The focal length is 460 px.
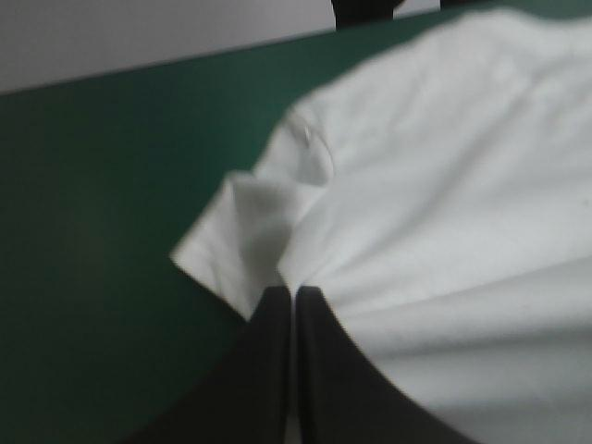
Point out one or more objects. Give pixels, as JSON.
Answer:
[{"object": "cloth", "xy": [444, 185]}, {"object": "sleeve", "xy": [251, 232]}]

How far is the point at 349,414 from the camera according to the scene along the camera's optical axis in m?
0.07

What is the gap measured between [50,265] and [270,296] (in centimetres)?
29.7

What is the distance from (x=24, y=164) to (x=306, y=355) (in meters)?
0.38

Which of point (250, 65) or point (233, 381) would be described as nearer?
point (233, 381)

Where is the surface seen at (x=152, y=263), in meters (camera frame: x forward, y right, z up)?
(0.342, -0.104, -0.048)

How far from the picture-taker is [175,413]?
65 mm

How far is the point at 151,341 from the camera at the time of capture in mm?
316

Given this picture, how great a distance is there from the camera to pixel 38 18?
1591 mm

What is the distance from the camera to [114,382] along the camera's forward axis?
1.005ft

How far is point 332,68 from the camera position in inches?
16.30

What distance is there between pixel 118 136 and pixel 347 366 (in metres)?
0.36

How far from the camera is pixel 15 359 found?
12.47 inches

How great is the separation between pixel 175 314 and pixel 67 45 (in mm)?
1503

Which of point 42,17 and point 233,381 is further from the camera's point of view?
point 42,17

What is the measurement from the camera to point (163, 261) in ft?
1.12

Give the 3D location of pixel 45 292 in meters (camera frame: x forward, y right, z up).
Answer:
(0.336, -0.179, -0.068)

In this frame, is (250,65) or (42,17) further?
(42,17)
